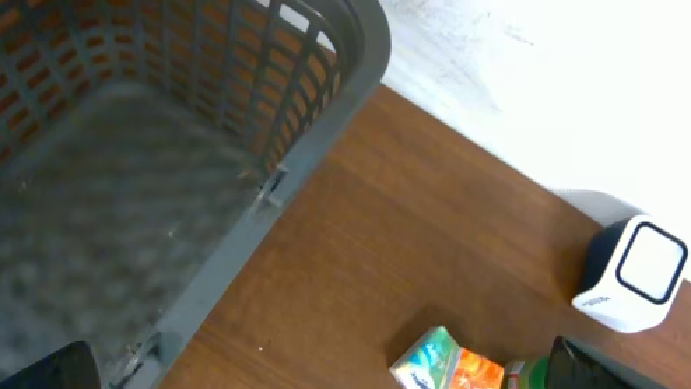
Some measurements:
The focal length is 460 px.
**How far does pixel [231, 385] lie from the point of view of this shot? Answer in a sentence.**
Looking through the camera, pixel [231, 385] is about 0.444m away.

**By how much does the camera's distance to pixel [342, 153] exceed its distance to pixel [165, 52]? Answer in a sentence.**
Along the optical axis, pixel [342, 153] is offset behind pixel [165, 52] by 0.136m.

**Compare the depth of pixel [284, 301] and pixel [290, 112]; which is closer to the camera? Answer in a sentence.**
Between pixel [284, 301] and pixel [290, 112], the lens is nearest to pixel [290, 112].

**Is pixel [44, 13] in excess of 0.7m from the lens? Return a boolean.**
False

**How far away does pixel [516, 118] sit from the point where this was shot? Answer in a sentence.**
Looking through the camera, pixel [516, 118] is about 0.589m away.

